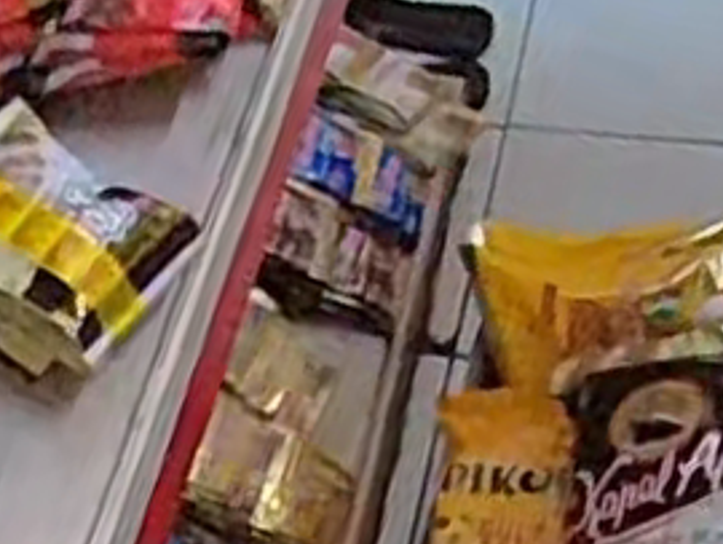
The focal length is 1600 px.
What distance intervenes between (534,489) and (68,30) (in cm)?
34.3

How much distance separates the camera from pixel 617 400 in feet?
2.74

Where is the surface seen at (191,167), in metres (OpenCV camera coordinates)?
(-0.093, -0.058, 0.917)

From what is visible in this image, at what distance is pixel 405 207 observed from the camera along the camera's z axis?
1.41 meters

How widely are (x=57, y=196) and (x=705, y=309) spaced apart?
0.36 meters

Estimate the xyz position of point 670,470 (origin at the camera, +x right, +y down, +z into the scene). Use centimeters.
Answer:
(15.4, 9.9, 78.7)

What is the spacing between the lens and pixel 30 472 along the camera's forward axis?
78.1 cm

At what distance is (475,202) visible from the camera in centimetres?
151.3

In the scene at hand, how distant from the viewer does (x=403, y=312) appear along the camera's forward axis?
1.37m

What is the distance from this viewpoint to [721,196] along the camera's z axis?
1.57 m

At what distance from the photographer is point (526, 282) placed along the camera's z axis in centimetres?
94.2

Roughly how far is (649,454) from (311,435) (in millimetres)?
504

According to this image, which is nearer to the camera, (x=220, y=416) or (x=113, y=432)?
(x=113, y=432)

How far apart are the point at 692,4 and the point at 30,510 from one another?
117.8cm

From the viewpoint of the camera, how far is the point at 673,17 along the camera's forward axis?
69.50 inches

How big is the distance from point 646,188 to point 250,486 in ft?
1.93

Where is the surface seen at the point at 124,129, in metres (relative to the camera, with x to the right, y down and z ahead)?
(-0.128, -0.077, 0.905)

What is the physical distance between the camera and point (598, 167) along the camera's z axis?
1570mm

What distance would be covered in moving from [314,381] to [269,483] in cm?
12.1
